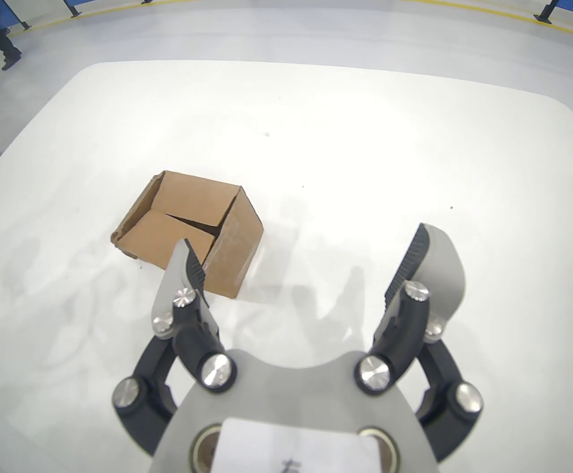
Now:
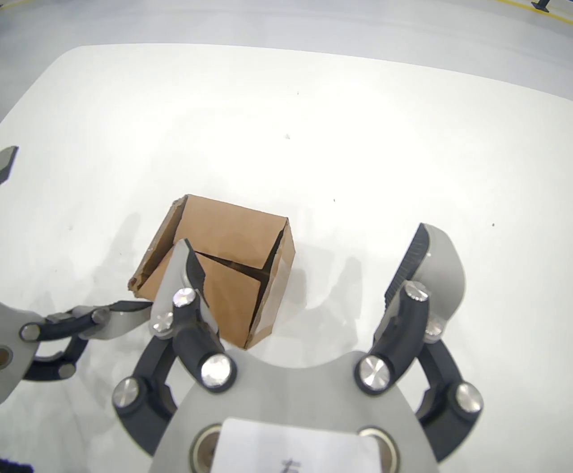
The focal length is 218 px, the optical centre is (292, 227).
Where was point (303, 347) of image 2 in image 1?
[262, 309]
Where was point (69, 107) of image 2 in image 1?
[85, 114]
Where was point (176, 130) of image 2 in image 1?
[172, 131]
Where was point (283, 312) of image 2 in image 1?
[247, 280]
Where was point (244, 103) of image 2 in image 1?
[231, 108]
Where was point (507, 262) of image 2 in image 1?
[460, 240]
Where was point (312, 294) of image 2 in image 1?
[274, 265]
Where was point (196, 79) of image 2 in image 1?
[193, 89]
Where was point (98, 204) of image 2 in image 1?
[102, 192]
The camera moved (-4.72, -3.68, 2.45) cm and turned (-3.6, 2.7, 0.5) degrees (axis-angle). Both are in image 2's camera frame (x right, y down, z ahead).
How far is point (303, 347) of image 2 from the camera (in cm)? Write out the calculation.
Same point in image 1: (262, 309)
Lens distortion: small
Corrected for the turn = (262, 309) rotated by (3.6, -2.7, -0.5) degrees = (253, 295)
Shift in y = 295 − 347 = -52 px
Pixels from centre = 295 − 227 = 68 px
Depth = (focal length × move down − pixels from centre × move ahead) ÷ shift = (218 × (-3.68) − 68 × 2.45) ÷ (-52) = (-802.24 − 166.6) ÷ (-52) = -968.84 ÷ (-52) = 18.6 cm
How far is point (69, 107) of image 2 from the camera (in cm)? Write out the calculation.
Same point in image 1: (85, 114)
Lens distortion: too large to triangulate
Depth ≈ 31.9 cm
